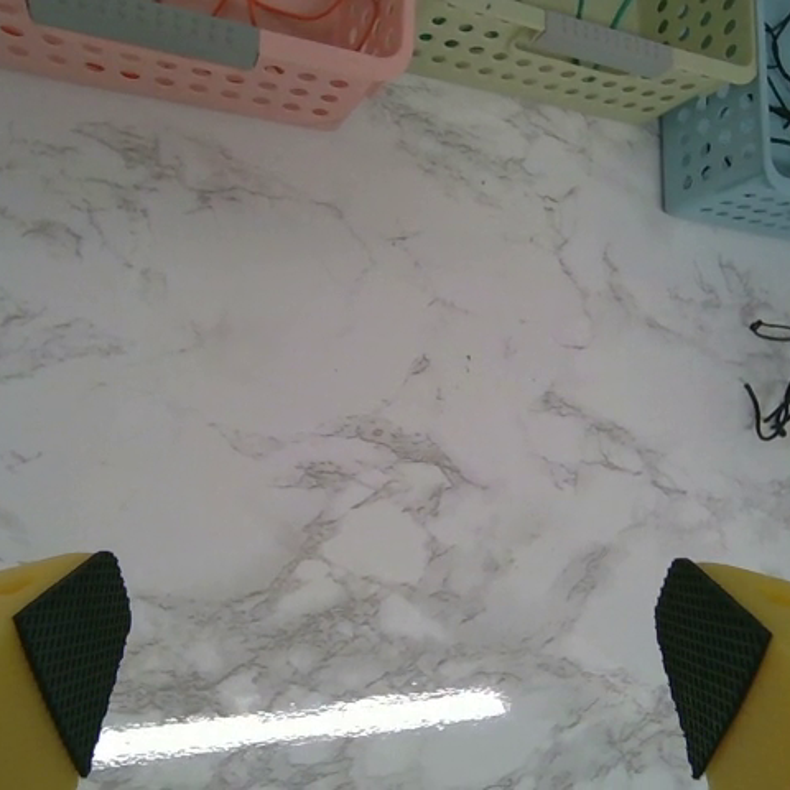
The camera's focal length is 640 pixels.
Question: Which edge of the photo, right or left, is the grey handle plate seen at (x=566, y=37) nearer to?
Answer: right

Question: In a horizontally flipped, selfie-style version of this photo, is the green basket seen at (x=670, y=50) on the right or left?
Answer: left

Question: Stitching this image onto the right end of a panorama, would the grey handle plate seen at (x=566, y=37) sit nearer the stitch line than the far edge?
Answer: no

